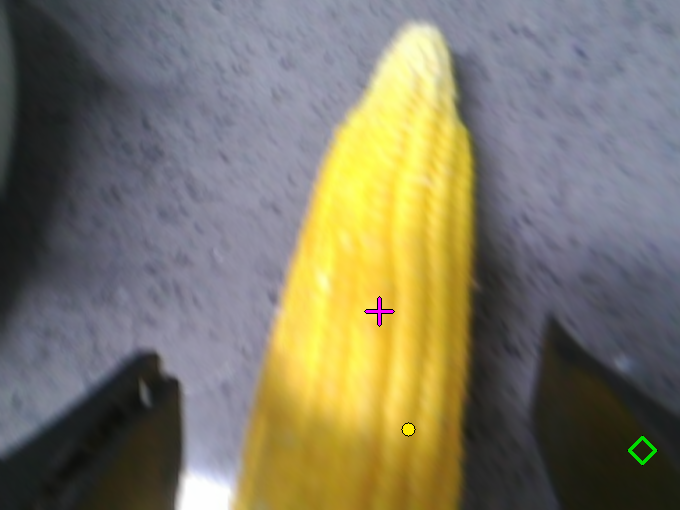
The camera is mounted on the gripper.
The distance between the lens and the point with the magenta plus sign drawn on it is 146 millimetres.
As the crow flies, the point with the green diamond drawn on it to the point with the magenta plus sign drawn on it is 72 millimetres.
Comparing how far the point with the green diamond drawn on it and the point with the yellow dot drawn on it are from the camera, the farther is the point with the yellow dot drawn on it.
